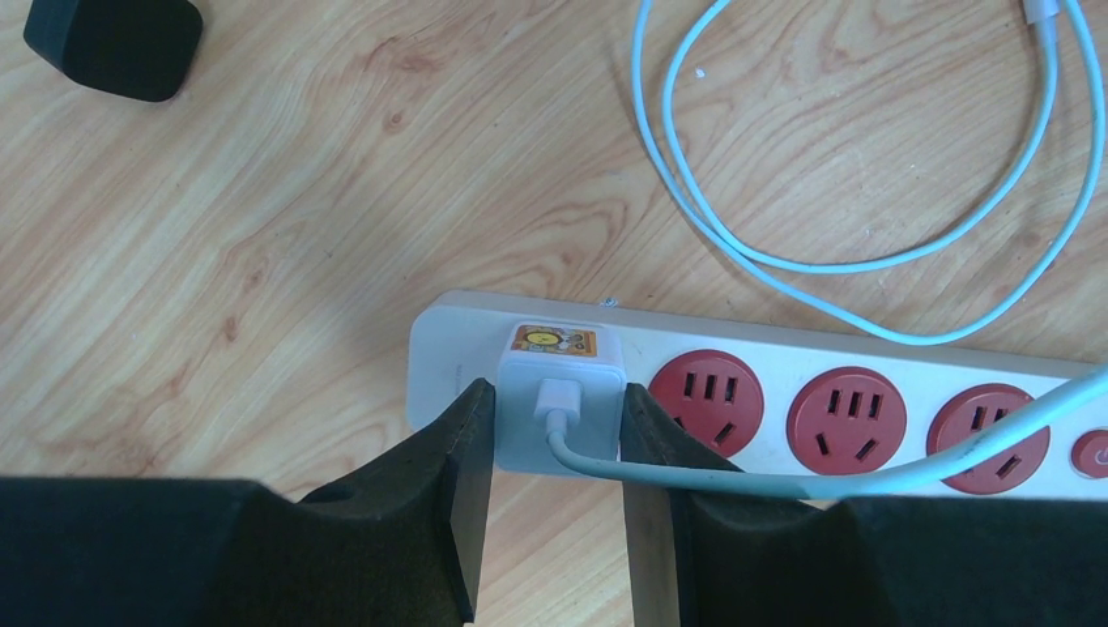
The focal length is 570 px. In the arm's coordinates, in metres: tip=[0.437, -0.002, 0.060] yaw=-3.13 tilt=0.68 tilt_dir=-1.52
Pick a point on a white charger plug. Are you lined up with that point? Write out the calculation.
White charger plug: at (559, 372)
Going straight down, the gripper lands at: (561, 389)
Error right in the picture ≈ 0.000 m
Error up in the picture ≈ 0.008 m
Picture right, in the arm's axes = (cos(yaw), sin(yaw)) = (cos(-3.13), sin(-3.13)) = (-1.000, -0.012)
Picture up, in the arm's axes = (-sin(yaw), cos(yaw)) = (0.012, -1.000)
Move = error right * picture right + error up * picture up = 0.000 * (-1.000, -0.012) + 0.008 * (0.012, -1.000) = (0.000, -0.008) m
Goal = tip + move = (0.437, -0.002) + (0.000, -0.008) = (0.437, -0.010) m
Distance to move = sqrt(0.000^2 + (-0.008)^2) = 0.008 m
Lined up (within 0.02 m)? 0.008 < 0.02, so yes
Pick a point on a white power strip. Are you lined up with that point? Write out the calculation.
White power strip: at (463, 327)
Going straight down, the gripper lands at: (561, 389)
Error right in the picture ≈ -0.031 m
Error up in the picture ≈ 0.011 m
Picture right, in the arm's axes = (cos(yaw), sin(yaw)) = (cos(-3.13), sin(-3.13)) = (-1.000, -0.012)
Picture up, in the arm's axes = (-sin(yaw), cos(yaw)) = (0.012, -1.000)
Move = error right * picture right + error up * picture up = -0.031 * (-1.000, -0.012) + 0.011 * (0.012, -1.000) = (0.031, -0.011) m
Goal = tip + move = (0.437, -0.002) + (0.031, -0.011) = (0.468, -0.013) m
Distance to move = sqrt(0.031^2 + (-0.011)^2) = 0.033 m
Lined up (within 0.02 m)? 0.033 >= 0.02, so no
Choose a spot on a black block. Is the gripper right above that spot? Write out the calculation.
Black block: at (116, 45)
Going straight down, the gripper lands at: (561, 389)
Error right in the picture ≈ -0.130 m
Error up in the picture ≈ 0.092 m
Picture right, in the arm's axes = (cos(yaw), sin(yaw)) = (cos(-3.13), sin(-3.13)) = (-1.000, -0.012)
Picture up, in the arm's axes = (-sin(yaw), cos(yaw)) = (0.012, -1.000)
Move = error right * picture right + error up * picture up = -0.130 * (-1.000, -0.012) + 0.092 * (0.012, -1.000) = (0.131, -0.090) m
Goal = tip + move = (0.437, -0.002) + (0.131, -0.090) = (0.568, -0.092) m
Distance to move = sqrt(0.131^2 + (-0.090)^2) = 0.159 m
Lined up (within 0.02 m)? 0.159 >= 0.02, so no
